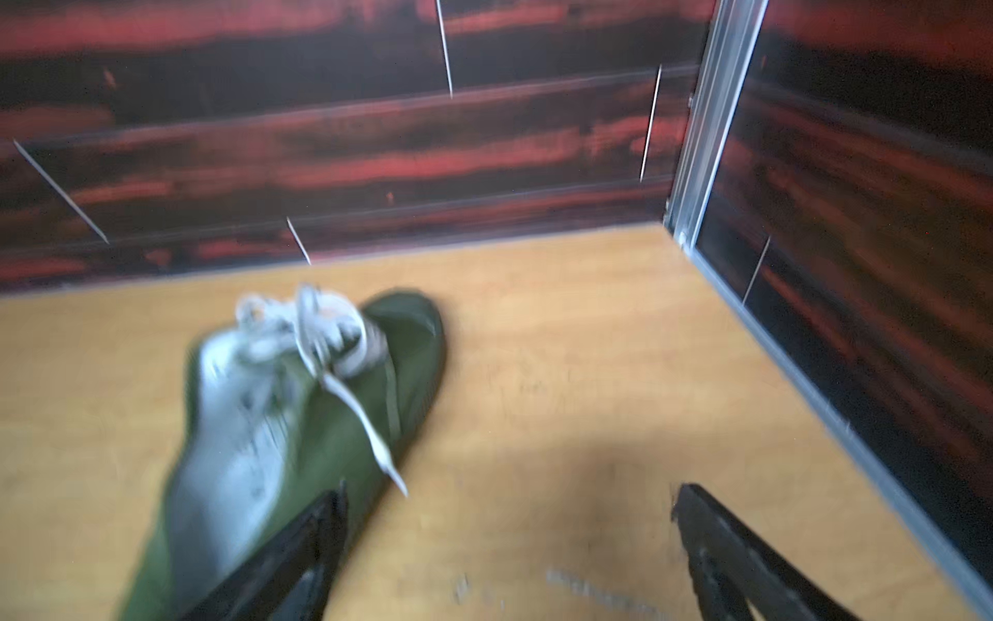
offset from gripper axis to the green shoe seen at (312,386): 10 centimetres left, 3 centimetres down
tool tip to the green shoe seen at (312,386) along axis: 8 centimetres
